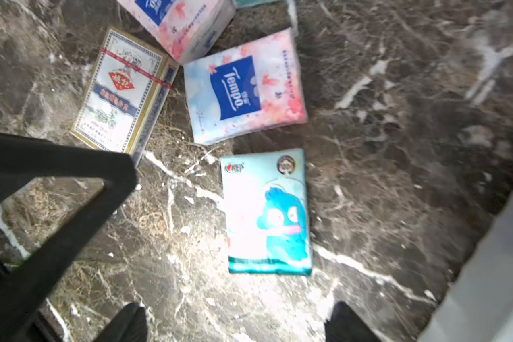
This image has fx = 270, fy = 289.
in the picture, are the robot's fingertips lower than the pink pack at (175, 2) Yes.
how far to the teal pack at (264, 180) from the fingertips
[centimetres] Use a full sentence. From the end effector fingertips to the teal pack at (264, 180) it is 8.3 cm.
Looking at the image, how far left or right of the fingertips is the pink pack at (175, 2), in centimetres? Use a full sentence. Seen from the wrist camera, the pink pack at (175, 2) is offset from the fingertips by 3.9 cm to the left.
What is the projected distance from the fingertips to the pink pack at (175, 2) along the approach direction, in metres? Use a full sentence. Looking down the gripper's axis, the fingertips are behind the pink pack at (175, 2) by 0.142 m.
